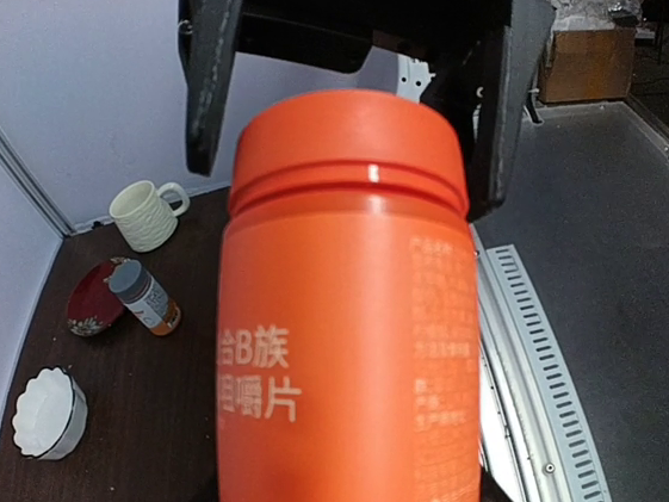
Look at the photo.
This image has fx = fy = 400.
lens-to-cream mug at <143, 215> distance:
59.7 cm.
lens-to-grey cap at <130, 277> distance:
44.8 cm.
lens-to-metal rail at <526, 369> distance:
37.7 cm.
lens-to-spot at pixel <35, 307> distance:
63.4 cm.
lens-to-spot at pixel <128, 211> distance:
62.9 cm.
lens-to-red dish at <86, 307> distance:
58.4 cm.
